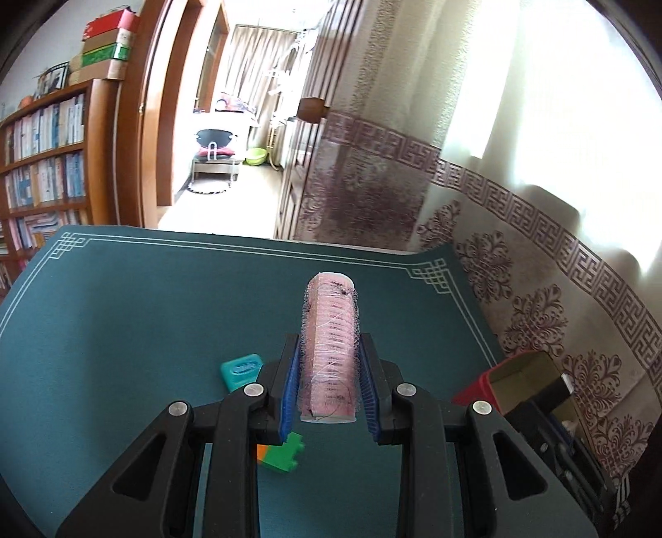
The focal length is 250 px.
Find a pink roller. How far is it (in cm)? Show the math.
Pixel: (329, 331)
Opposite edges: (302, 346), (355, 349)
Size in the image = √((355 - 302)² + (349 - 346)²) = 53 px
Actual size ≈ 2.3 cm
Depth = focal length × actual size / size in the image = 250 × 2.3 / 53 = 10.8 cm
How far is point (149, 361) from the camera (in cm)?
19.1
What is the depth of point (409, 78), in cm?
27.5
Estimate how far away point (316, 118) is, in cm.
36.7
